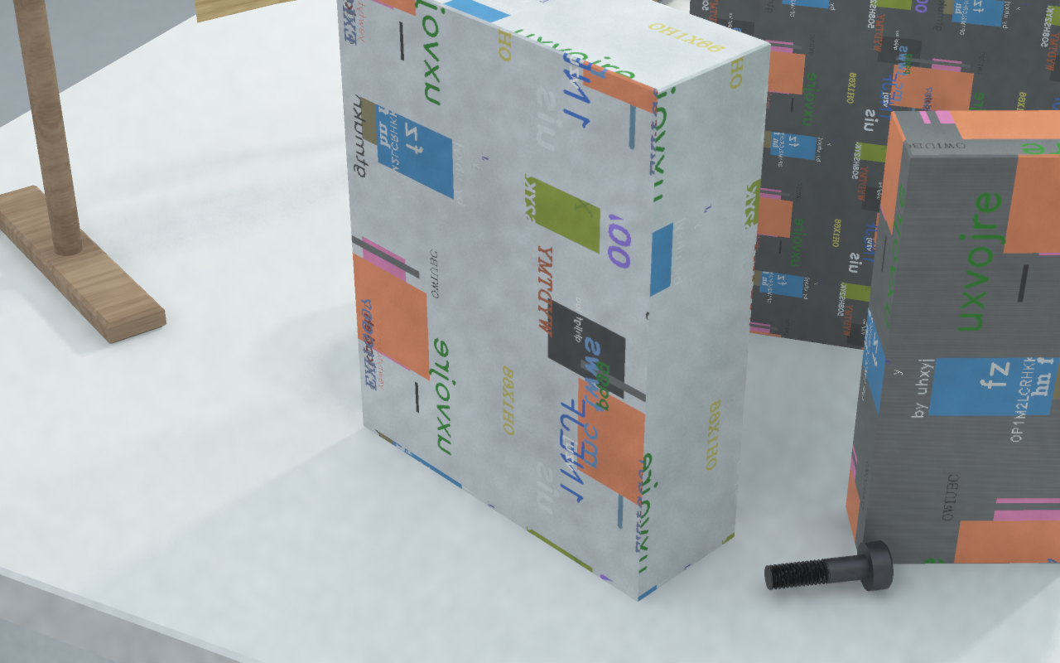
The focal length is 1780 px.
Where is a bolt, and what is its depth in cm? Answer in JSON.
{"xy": [837, 569], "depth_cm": 68.6}
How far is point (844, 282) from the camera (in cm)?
82.7
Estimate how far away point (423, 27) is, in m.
0.651
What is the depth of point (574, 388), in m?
0.667
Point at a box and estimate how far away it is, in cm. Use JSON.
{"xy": [560, 262], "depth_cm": 64.5}
